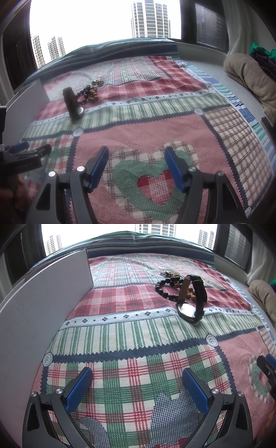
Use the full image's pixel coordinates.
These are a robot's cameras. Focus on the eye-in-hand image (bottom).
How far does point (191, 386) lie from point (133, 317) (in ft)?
0.389

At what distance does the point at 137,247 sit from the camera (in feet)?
1.222

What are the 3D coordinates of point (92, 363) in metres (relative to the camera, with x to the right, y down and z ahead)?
(-0.052, 0.030, 0.114)

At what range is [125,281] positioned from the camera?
0.224 m

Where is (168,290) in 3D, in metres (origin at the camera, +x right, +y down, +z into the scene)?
(0.066, -0.101, 0.205)

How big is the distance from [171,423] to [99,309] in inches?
7.47

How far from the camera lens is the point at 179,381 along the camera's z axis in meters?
0.102

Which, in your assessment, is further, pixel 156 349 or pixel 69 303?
pixel 69 303

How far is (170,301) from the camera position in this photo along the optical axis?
0.589ft

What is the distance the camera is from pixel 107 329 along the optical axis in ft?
0.470

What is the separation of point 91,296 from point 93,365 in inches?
5.72

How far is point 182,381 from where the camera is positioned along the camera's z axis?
0.334 ft

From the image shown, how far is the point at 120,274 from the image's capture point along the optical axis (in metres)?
0.257

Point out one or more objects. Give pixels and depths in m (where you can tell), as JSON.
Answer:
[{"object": "dark bead bracelet", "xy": [163, 290]}, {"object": "black-strapped wristwatch", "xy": [191, 299], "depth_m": 0.185}, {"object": "plaid cloth", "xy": [129, 336], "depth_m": 0.137}, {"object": "brown bead bracelet", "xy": [189, 290]}, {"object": "white box wall", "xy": [34, 320]}]

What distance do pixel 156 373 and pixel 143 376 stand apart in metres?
0.014

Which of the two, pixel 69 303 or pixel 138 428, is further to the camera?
pixel 69 303

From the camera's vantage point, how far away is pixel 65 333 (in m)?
0.136

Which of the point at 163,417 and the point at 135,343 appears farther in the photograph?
the point at 135,343
